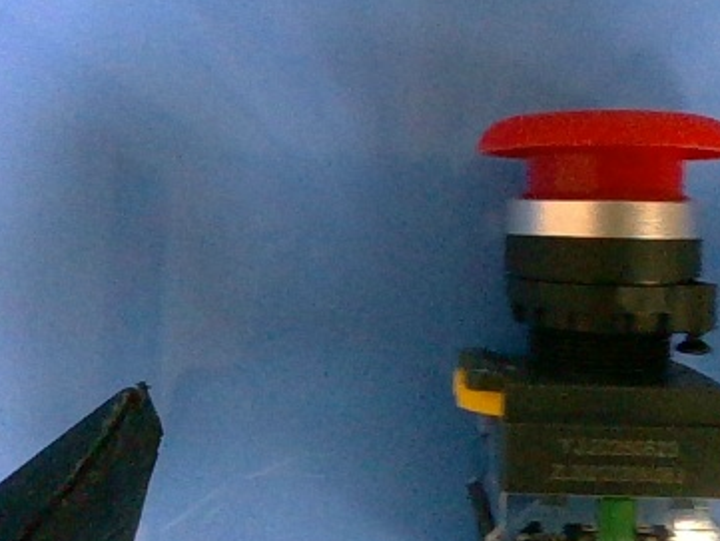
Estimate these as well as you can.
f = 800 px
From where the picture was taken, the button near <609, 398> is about 4.1 inches away.
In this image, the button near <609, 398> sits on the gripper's right.
